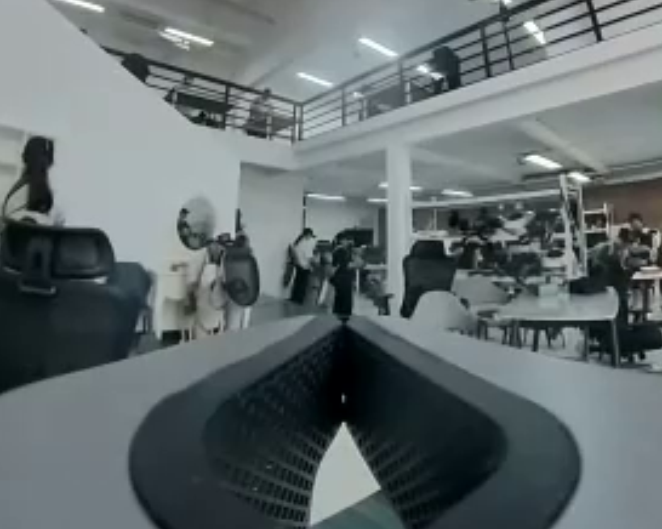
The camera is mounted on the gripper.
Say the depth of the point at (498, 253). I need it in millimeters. 3907 millimeters.
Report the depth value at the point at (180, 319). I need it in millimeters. 3819 millimeters.
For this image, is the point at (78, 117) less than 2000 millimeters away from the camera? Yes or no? No.
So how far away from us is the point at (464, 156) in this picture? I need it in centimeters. 597.7 centimeters.
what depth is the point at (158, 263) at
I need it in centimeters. 388.6 centimeters.
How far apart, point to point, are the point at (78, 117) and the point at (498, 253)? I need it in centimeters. 465.2 centimeters.
